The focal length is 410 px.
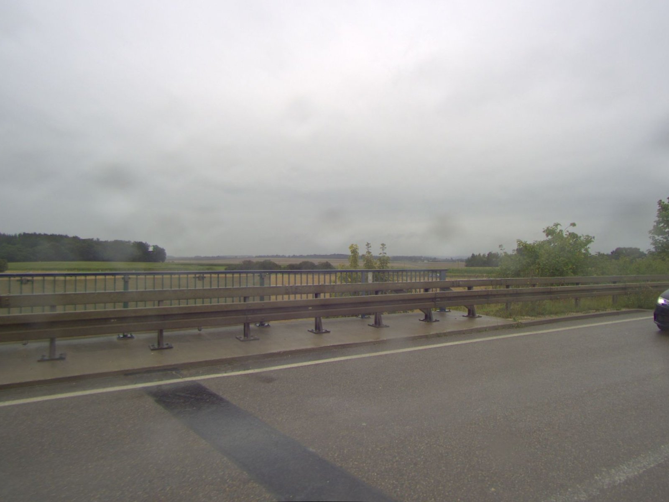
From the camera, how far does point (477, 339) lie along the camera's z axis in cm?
725

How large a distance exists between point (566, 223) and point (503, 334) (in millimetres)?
13519

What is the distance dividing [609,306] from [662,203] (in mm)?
17588

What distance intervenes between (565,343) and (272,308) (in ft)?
16.4

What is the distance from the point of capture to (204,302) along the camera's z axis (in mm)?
6002

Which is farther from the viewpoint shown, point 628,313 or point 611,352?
point 628,313

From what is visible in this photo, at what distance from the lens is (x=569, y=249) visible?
58.8ft

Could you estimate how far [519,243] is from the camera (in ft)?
60.3

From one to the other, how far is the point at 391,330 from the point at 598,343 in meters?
3.54

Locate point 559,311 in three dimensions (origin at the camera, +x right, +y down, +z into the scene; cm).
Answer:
(555, 144, 1037)

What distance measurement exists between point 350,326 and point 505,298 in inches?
169

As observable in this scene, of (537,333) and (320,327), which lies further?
(537,333)

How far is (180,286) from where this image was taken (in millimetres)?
6864

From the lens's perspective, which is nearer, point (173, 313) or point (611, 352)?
point (173, 313)

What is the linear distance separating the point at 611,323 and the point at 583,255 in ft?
32.2

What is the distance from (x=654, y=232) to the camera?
2481 centimetres

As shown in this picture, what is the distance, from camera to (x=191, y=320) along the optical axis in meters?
5.90

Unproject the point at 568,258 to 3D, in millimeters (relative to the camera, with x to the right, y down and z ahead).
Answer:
(9555, 283, 17177)

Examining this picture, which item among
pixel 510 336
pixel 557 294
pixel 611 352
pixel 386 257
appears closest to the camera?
pixel 611 352

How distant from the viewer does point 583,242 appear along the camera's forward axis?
60.5 ft

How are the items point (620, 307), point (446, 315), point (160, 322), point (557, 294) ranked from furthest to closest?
point (620, 307) > point (557, 294) > point (446, 315) > point (160, 322)

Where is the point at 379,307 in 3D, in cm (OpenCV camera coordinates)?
(82, 102, 771)

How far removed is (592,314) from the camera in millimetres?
10312
